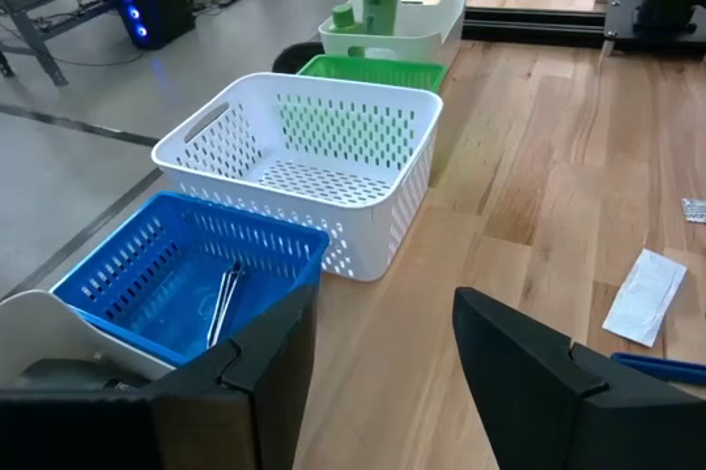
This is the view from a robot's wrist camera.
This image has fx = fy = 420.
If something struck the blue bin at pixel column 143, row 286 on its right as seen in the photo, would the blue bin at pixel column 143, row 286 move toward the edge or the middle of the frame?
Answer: The edge
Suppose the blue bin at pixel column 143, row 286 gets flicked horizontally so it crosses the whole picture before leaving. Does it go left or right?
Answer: Right
